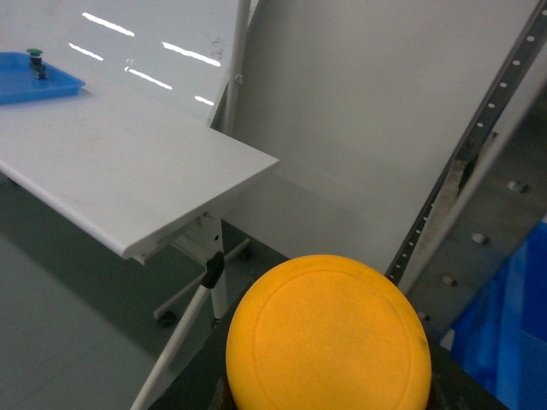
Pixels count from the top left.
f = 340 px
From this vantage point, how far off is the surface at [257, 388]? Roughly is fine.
About 6cm
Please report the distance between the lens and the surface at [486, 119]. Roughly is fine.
About 80cm
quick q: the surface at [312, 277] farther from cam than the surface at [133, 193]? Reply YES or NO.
NO
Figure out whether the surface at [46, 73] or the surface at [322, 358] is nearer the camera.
The surface at [322, 358]
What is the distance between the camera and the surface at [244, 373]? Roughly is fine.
About 6cm
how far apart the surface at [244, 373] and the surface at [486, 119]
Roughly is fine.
About 93cm
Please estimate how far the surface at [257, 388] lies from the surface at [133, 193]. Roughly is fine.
About 66cm
